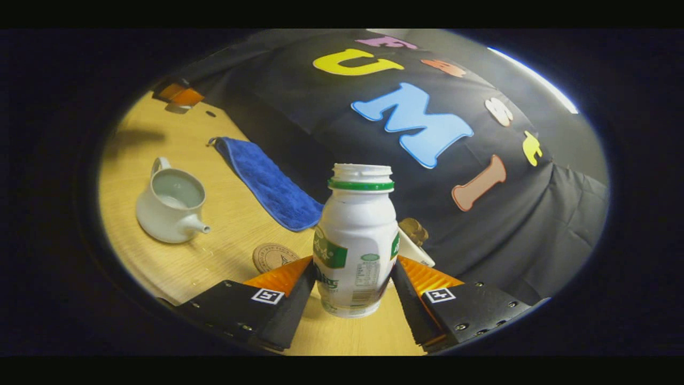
I'm wondering how far pixel 235,217 is from the round cork coaster at pixel 274,256.
approx 9.1 cm

The pale wooden bench at pixel 230,214 closer than 8.7 cm to the lens? Answer yes or no.
No

Work out how far the round cork coaster at pixel 274,256 is from the camera's viewpoint.
Somewhere near 21.3 cm.

Work out how far pixel 442,247 is from the camera's viewpoint.
48.6 cm.

Range to the blue towel at pixel 270,184?
Close to 32.7 cm.

Please tell me the depth of pixel 396,246 as seen from the camera.
Looks like 11.1 cm.

Please report the distance between the lens and pixel 235,217.
Roughly 20.5 cm from the viewpoint.

